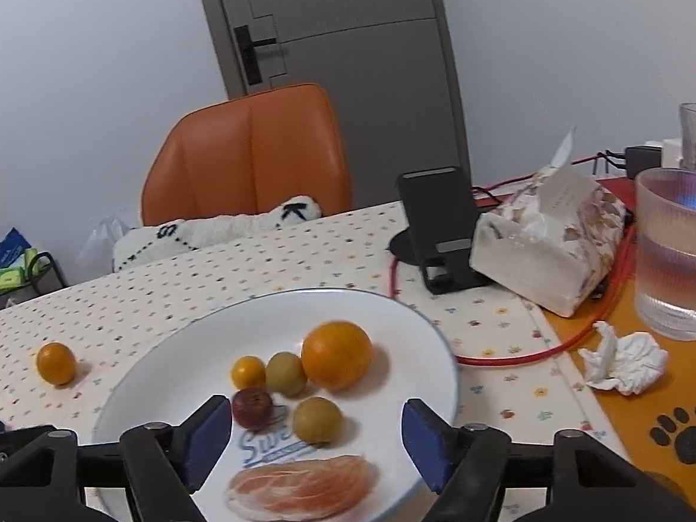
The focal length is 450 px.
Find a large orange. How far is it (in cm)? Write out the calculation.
Pixel: (336, 351)
Edges: (311, 379), (362, 329)
Size in pixels = sqrt((362 - 311)**2 + (379 - 329)**2) = 71 px
Real size ~ 4.1 cm
Distance = focal length * real size / size in pixels = 450 * 4.1 / 71 = 26.0 cm
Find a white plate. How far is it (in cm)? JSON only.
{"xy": [187, 369], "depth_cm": 29.2}
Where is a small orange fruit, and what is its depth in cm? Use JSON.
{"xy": [56, 361], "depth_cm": 33.7}
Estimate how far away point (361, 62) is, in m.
1.51
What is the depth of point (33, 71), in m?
1.39
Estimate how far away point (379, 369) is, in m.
0.26
